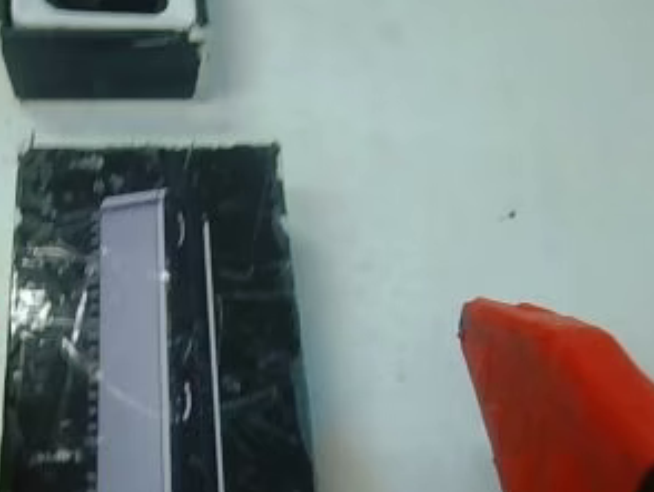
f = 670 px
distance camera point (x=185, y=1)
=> 17.6 cm
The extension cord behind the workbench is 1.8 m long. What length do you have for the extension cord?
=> The extension cord is 1.8 m long.
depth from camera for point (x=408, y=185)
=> 19.0 cm
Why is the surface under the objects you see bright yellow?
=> The surface isn't bright yellow; it's a pale, whitish colour.
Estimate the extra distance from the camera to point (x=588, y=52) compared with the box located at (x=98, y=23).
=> 5.7 cm
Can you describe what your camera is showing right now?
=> A shiny dark rectangular item with a greyish-purple strip lies on the left of a pale surface, with part of another dark object above it and a red, angular piece reaching in at the lower right.
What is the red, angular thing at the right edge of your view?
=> It looks like the tip of one of my gripper's fingers.
